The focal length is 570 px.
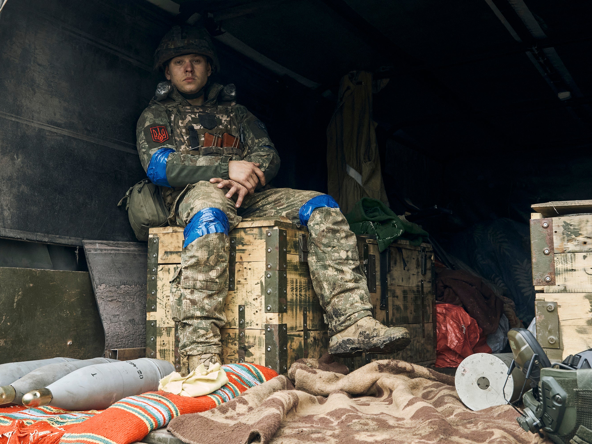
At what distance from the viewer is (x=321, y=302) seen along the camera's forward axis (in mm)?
2869

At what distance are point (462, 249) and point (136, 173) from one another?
3.78 m

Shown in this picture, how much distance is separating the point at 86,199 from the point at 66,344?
2.68ft

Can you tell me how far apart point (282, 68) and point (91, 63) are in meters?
1.80

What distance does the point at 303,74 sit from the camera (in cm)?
483

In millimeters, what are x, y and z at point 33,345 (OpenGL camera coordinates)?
(-1278, -601, -2760)

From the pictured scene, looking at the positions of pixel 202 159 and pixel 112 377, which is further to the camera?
pixel 202 159

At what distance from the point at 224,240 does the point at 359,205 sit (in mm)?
1324

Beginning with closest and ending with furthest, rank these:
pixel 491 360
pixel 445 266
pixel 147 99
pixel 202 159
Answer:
pixel 491 360 → pixel 202 159 → pixel 147 99 → pixel 445 266

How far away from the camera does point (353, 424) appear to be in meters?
1.88

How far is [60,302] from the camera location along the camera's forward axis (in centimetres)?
292

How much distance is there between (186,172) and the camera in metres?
3.04

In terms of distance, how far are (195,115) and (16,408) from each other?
1.89 m

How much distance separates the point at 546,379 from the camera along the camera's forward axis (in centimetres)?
145

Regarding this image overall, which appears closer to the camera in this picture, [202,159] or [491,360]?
[491,360]

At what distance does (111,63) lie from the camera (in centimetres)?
341

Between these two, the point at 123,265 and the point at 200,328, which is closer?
the point at 200,328

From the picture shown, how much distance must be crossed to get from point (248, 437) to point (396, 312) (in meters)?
2.13

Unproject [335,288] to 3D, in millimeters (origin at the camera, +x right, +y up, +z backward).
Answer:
(197, -333, -2815)

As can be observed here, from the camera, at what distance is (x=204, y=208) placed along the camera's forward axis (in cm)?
272

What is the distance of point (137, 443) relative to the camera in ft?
5.58

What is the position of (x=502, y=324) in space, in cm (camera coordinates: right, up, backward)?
(167, -82, -456)

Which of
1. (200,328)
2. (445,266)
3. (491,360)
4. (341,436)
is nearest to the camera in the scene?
(341,436)
